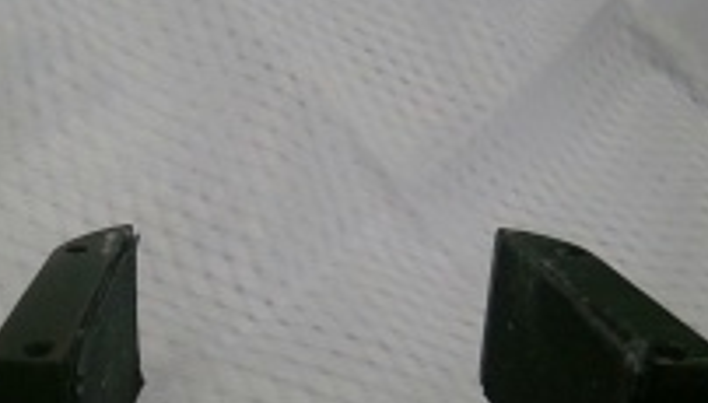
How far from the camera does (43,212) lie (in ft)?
0.52

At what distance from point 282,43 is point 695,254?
0.14m

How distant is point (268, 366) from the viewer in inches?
6.51

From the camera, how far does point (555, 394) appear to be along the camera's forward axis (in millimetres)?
93

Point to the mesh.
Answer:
[285,85]

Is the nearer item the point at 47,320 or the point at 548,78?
the point at 47,320

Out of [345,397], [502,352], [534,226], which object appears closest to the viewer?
[502,352]

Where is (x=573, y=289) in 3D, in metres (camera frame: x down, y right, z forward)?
(0.010, 0.025, 0.093)

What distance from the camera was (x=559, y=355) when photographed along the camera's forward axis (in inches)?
3.67

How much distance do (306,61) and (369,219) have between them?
4.9 centimetres

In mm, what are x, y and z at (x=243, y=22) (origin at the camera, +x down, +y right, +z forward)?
(-48, -30, 209)

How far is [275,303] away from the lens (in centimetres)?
17.4

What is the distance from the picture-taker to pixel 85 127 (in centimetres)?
17.3

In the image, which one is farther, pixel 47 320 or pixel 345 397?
pixel 345 397

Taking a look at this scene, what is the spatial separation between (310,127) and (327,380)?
0.07 meters

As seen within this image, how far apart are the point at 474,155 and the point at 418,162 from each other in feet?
0.07

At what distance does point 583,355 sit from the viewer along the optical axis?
8.8cm

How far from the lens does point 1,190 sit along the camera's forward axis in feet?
0.52
